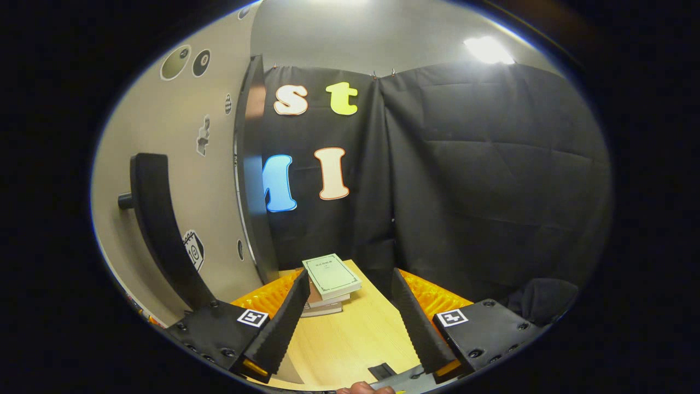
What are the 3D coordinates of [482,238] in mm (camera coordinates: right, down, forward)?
(580, 186, 593)

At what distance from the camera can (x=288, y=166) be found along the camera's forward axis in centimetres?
77.7

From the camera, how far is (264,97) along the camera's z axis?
0.491 metres

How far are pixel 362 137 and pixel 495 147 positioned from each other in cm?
70.9

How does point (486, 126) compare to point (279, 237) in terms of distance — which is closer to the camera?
point (486, 126)

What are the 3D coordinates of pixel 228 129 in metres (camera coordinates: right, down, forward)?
(-0.220, -0.146, 0.230)

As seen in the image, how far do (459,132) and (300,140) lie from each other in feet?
2.514

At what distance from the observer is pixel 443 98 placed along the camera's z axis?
64.2 centimetres

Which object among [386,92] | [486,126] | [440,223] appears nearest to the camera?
[486,126]

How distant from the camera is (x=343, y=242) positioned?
0.983 meters

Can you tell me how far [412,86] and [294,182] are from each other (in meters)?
0.906

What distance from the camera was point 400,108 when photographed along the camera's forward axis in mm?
838

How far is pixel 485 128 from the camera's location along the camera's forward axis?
0.523m

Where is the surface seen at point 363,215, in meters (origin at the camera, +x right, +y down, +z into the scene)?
(0.073, 0.096, 0.995)

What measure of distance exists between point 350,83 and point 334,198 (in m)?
0.847

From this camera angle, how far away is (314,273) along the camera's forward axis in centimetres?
62.4

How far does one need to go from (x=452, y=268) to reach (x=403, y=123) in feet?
2.955

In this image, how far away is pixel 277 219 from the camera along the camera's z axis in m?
0.788

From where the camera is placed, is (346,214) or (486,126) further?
(346,214)

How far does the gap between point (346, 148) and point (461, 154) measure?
0.598 meters

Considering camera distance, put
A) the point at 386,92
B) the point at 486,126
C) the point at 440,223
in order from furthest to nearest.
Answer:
1. the point at 386,92
2. the point at 440,223
3. the point at 486,126

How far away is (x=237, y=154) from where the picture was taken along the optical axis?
283 mm

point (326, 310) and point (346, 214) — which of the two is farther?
point (346, 214)
